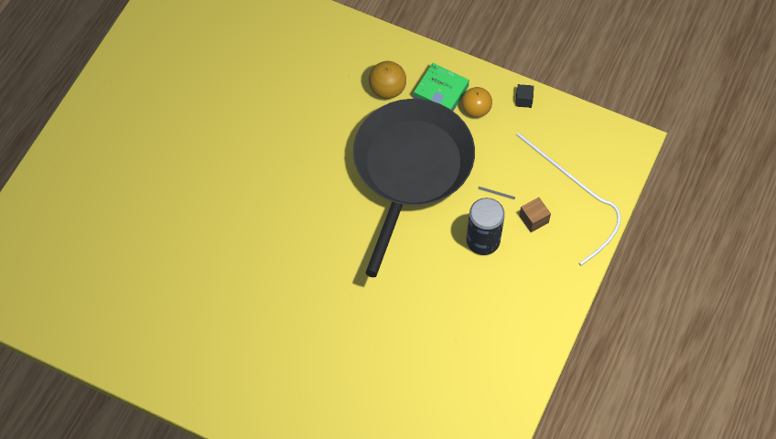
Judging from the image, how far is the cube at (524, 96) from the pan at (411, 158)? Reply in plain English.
Estimated: 26 cm.
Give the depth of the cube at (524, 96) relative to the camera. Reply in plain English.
Estimated at 278 cm.
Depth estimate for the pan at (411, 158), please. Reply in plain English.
Somewhere near 275 cm.
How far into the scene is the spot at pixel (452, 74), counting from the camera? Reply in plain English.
Around 281 cm.
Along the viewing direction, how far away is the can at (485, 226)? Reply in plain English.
256 cm.
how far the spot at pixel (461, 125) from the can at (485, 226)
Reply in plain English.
Looks like 28 cm.
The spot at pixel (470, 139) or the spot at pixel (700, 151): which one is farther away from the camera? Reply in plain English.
The more distant is the spot at pixel (700, 151).
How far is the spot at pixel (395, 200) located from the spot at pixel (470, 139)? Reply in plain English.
Roughly 20 cm.
